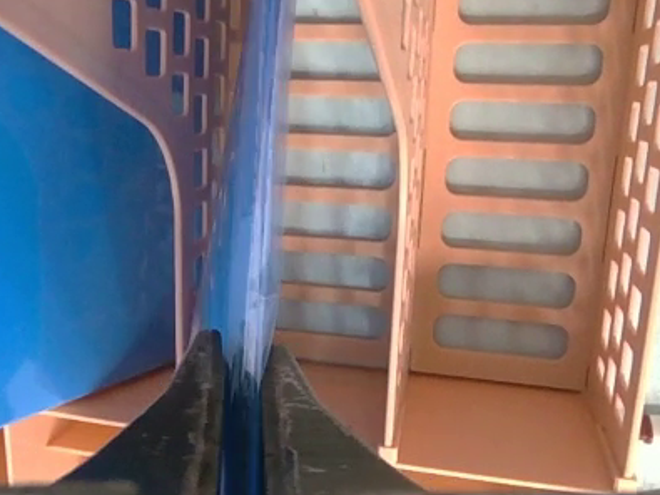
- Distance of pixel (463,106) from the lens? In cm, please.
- Approx. 31.6cm.
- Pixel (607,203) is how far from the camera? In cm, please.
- Approx. 31.1cm.
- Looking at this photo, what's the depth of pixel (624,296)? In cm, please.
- Approx. 27.2cm.
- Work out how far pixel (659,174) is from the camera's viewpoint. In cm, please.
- Approx. 23.9cm.
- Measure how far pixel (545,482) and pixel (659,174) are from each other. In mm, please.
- Approx. 110mm.
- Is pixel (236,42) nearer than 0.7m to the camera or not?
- Yes.
